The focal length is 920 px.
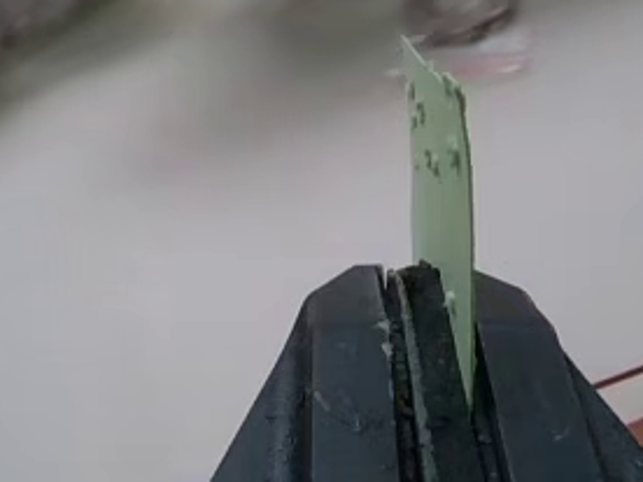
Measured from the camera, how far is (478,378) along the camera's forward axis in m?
0.074

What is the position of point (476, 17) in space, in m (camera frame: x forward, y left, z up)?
(0.326, -0.055, 0.080)

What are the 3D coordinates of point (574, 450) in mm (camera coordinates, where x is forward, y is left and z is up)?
(67, -18, -15)

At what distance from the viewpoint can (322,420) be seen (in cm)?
6.9

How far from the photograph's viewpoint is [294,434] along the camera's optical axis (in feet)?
0.232

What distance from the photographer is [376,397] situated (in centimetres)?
7.1

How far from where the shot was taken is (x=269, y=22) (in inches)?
13.77

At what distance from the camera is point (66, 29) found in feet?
1.228

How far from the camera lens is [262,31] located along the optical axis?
0.348m

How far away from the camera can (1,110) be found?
35.3 cm

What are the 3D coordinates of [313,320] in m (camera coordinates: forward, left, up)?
(0.079, 0.001, -0.007)

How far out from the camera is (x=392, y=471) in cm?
6.5

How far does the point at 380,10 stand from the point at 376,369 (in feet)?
0.929
